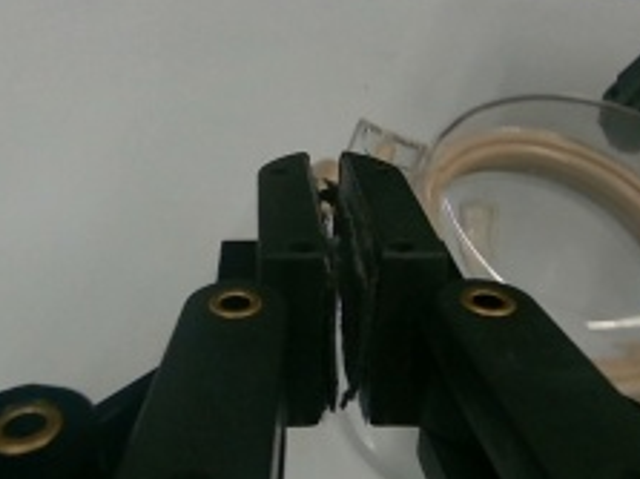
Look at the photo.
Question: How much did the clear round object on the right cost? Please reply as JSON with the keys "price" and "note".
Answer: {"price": null, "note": "The photo doesn't show what the clear round object cost, so I can't tell."}

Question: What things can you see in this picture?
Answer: I can see a black gripper, a clear round object with a tan curved band, a small clear piece, and part of a dark object at the right edge, all against a pale surface.

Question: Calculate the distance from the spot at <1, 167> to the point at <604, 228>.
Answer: 23.0 centimetres

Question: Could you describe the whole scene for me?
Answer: A black two-fingered gripper with brass-coloured rings at its joints reaches in from the bottom, its jaws almost closed. Beyond it on a plain, pale surface is a clear round object with a tan, curved band, next to a small clear piece with a plug-like look. Part of something dark also shows at the right edge.

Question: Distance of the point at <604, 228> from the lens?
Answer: 17.8 centimetres

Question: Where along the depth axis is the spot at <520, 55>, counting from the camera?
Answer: 37.0 centimetres

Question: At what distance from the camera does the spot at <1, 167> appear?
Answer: 25.6 centimetres

